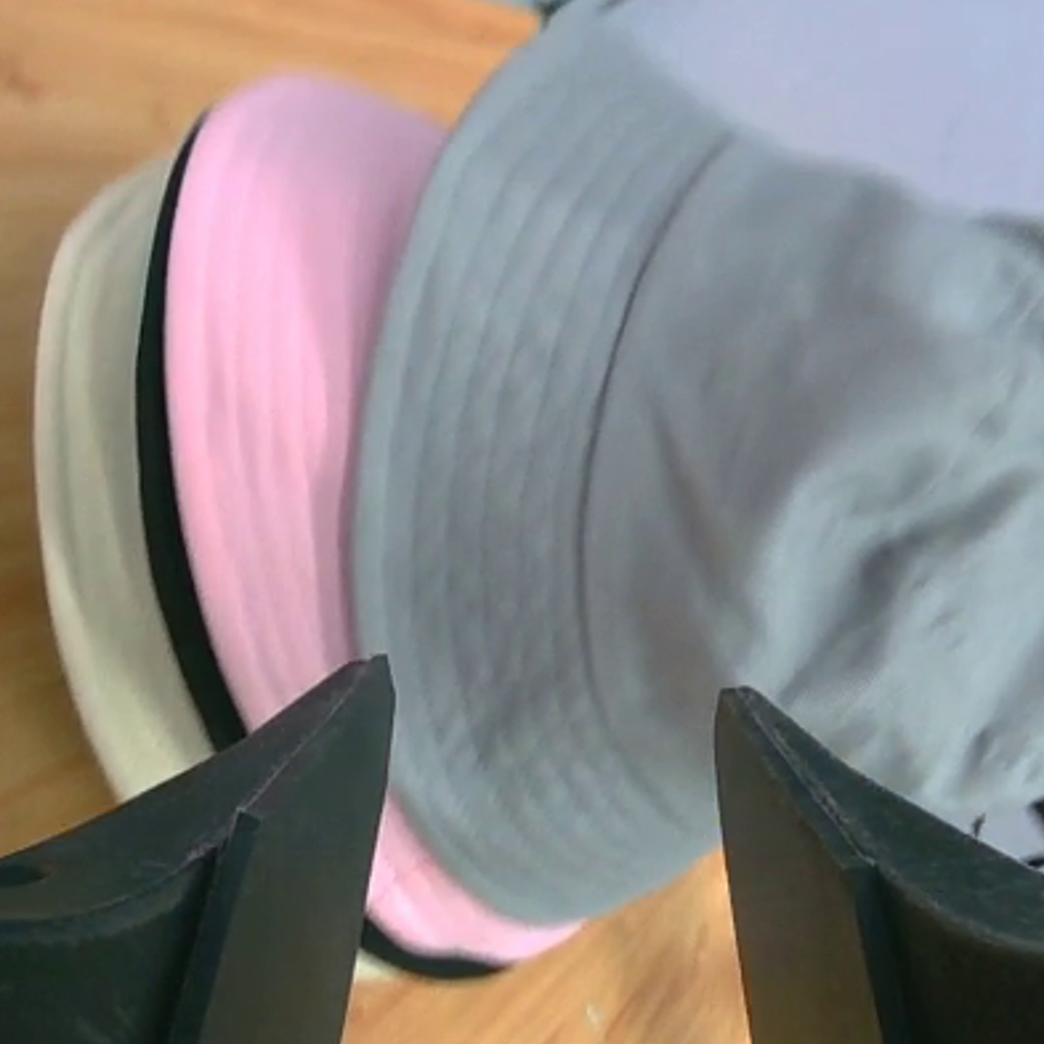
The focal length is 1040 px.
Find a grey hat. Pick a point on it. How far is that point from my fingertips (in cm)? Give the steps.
Where the fingertips would meet: pixel (550, 696), depth ~ 14.9 cm
Grey hat: pixel (731, 413), depth ~ 19.4 cm
Ahead = object depth - fingertip depth = 19.4 - 14.9 = 4.5 cm
Right of the fingertips ~ 3.4 cm
Down from the fingertips ~ -4.7 cm
Straight-line distance = sqrt(ahead**2 + right**2 + down**2) = sqrt(4.5**2 + 3.4**2 + (-4.7)**2) = 7.3 cm
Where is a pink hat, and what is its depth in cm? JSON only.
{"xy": [301, 179], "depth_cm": 22.1}
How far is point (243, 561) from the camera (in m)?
0.207
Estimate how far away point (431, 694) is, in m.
0.221
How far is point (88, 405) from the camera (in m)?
0.209
